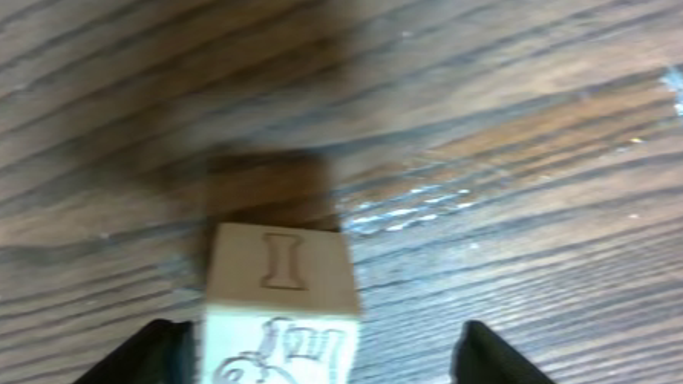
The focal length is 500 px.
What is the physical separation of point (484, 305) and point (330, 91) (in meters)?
0.073

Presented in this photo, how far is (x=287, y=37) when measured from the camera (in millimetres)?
103

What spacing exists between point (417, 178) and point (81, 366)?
104 millimetres

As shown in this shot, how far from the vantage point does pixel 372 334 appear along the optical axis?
13.9 cm

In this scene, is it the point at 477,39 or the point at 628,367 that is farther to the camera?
the point at 628,367

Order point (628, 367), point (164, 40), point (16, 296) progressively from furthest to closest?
point (628, 367) → point (16, 296) → point (164, 40)

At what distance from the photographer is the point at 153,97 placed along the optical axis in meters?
0.105

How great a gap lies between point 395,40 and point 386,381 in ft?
0.317

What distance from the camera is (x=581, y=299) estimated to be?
0.141 metres

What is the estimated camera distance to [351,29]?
0.339ft

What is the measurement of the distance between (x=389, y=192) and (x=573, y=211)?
0.048 meters

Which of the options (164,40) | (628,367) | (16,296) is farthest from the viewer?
(628,367)

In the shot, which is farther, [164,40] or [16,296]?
[16,296]

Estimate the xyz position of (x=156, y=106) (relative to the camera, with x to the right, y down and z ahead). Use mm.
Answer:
(-40, -19, 106)

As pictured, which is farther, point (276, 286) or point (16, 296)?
point (16, 296)

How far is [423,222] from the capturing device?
126mm

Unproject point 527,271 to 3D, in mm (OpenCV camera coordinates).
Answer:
(49, 21, 135)

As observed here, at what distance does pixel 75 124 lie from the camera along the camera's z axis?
10.5cm

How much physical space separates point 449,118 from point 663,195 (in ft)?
0.199

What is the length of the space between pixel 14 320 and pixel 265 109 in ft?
0.288

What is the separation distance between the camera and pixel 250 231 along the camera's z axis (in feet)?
0.383

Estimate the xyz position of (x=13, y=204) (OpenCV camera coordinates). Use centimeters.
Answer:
(-7.7, 0.3, 11.2)

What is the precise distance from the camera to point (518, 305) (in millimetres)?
140
